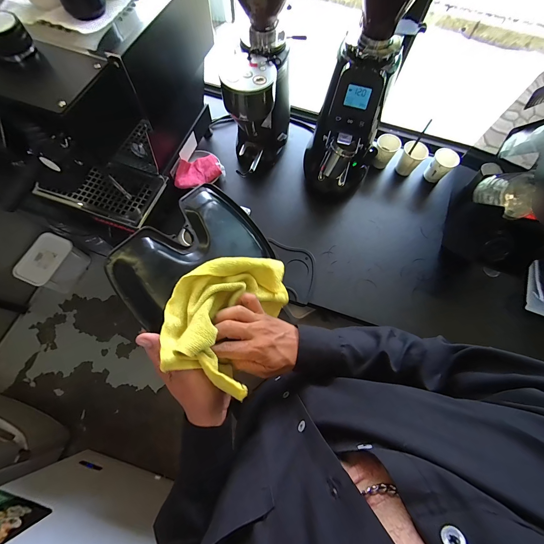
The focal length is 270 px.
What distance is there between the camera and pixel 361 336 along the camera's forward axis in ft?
1.355

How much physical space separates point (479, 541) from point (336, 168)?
621mm

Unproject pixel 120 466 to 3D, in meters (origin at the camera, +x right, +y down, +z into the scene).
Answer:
(-0.685, 0.881, 1.218)

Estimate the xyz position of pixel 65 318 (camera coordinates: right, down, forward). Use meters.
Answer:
(-1.213, 0.273, 1.577)

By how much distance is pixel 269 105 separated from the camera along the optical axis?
2.021 ft

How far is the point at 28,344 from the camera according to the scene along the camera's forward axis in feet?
5.017

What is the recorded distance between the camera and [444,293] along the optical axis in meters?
0.714

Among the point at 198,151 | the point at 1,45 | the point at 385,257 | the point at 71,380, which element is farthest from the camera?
the point at 71,380

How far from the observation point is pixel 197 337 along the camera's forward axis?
0.966 ft

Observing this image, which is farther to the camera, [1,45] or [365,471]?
[1,45]

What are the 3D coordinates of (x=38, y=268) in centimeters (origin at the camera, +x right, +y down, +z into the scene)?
(-130.6, -2.1, 150.1)

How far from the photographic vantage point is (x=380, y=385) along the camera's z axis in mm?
316

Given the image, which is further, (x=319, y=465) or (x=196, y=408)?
(x=196, y=408)

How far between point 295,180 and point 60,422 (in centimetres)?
167.0

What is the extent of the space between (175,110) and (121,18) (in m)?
0.205

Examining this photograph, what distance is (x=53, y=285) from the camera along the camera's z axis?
1535 mm

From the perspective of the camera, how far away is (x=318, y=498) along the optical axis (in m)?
0.205

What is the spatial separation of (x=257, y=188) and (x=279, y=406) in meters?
0.656

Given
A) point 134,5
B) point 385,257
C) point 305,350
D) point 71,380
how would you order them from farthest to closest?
point 71,380, point 385,257, point 134,5, point 305,350

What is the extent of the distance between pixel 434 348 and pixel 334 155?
44.8 centimetres

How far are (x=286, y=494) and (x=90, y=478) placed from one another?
4.374 ft

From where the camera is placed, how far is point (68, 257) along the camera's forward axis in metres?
1.551

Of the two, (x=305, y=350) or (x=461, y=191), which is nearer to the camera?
(x=305, y=350)
